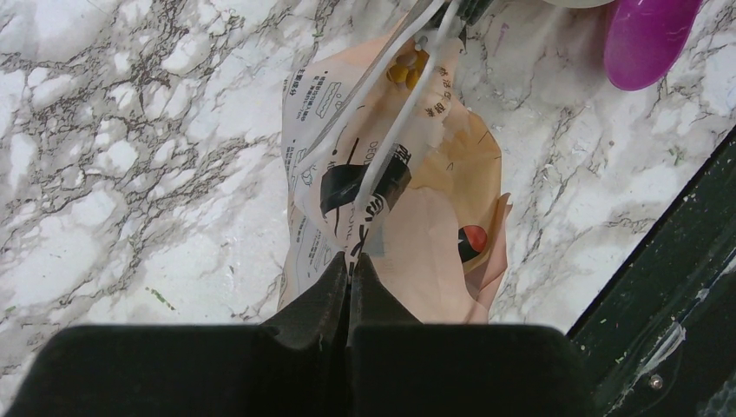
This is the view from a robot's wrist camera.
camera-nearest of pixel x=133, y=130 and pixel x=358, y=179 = pixel x=358, y=179
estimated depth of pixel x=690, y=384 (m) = 0.306
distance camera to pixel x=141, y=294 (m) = 0.284
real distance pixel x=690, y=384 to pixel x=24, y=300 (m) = 0.530
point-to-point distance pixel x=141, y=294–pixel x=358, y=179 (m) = 0.240
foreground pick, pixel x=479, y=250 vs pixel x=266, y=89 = pixel x=479, y=250
